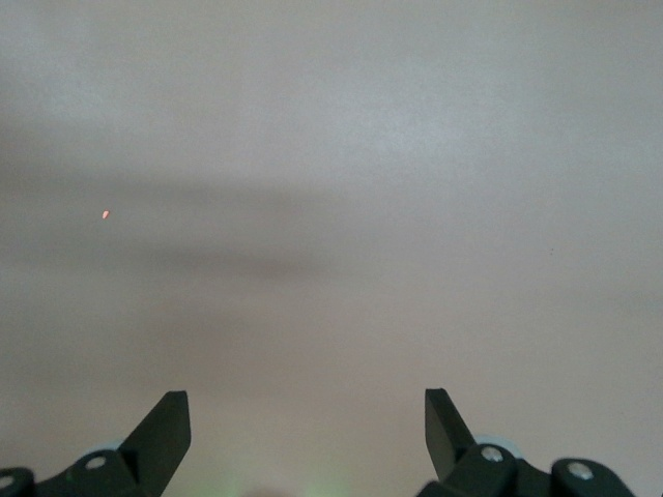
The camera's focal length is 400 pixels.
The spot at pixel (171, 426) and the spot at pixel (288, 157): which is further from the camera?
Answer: the spot at pixel (288, 157)
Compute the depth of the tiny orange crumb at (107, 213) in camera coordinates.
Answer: around 56.9 centimeters
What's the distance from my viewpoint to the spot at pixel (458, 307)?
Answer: around 60.2 centimeters
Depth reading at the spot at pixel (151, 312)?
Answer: around 60.4 centimeters
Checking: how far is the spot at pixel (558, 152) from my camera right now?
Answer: around 54.9 centimeters
